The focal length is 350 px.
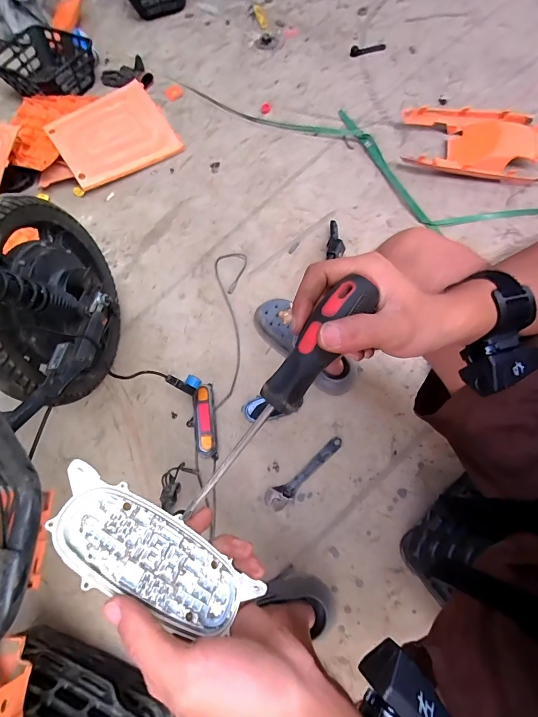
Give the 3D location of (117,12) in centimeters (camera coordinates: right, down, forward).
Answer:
(-62.0, -141.5, 144.3)

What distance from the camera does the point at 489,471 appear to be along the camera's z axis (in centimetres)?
42.3

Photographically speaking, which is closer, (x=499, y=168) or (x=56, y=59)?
(x=499, y=168)

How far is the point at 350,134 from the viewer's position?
1073 millimetres

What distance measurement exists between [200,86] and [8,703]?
1.61 metres

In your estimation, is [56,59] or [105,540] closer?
[105,540]

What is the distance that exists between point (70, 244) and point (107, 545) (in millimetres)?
694

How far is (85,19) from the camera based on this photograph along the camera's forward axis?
4.872 ft

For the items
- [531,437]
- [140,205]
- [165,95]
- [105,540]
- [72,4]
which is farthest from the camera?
[72,4]

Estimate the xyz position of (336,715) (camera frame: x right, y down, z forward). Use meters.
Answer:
(0.038, 0.200, 0.198)

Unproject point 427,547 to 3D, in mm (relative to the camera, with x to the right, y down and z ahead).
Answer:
(246, 294, 549)

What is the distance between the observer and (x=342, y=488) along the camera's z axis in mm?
692

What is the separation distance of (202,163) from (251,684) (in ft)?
4.00

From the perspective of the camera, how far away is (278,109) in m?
1.17

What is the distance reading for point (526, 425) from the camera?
36.3 centimetres

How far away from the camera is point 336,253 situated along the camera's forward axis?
878mm

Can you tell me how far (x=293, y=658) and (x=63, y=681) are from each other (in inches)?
20.73

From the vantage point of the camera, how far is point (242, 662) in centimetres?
18.6

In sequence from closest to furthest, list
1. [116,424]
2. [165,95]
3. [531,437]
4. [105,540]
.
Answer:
[105,540]
[531,437]
[116,424]
[165,95]

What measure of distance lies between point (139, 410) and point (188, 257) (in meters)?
0.43

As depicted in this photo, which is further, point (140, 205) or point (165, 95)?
point (165, 95)

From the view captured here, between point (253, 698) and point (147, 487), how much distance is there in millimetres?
611

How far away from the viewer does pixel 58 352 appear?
0.57 metres
